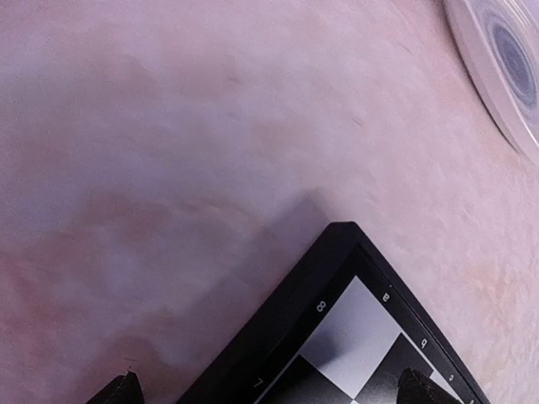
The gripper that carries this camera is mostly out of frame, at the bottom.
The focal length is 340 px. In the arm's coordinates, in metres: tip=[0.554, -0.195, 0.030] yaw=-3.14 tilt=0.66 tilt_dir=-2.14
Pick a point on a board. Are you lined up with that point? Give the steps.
Board: at (304, 382)
Spot straight below the gripper: (264, 391)
Offset right in the picture ≈ 0.015 m
Offset up in the picture ≈ 0.000 m
Picture right, in the arm's axes = (cos(yaw), sin(yaw)) = (cos(-3.14), sin(-3.14)) = (-1.000, -0.002)
Picture up, in the arm's axes = (-sin(yaw), cos(yaw)) = (0.002, -1.000)
Move = offset right × picture right + offset up × picture up = 0.015 × (-1.000, -0.002) + 0.000 × (0.002, -1.000) = (-0.015, 0.000) m
New position = tip + move = (0.554, -0.195) + (-0.015, 0.000) = (0.539, -0.195) m
Length of the move = √((-0.015)² + 0.000²) = 0.015 m
Lined up (within 0.02 m)? 0.015 < 0.02, so yes
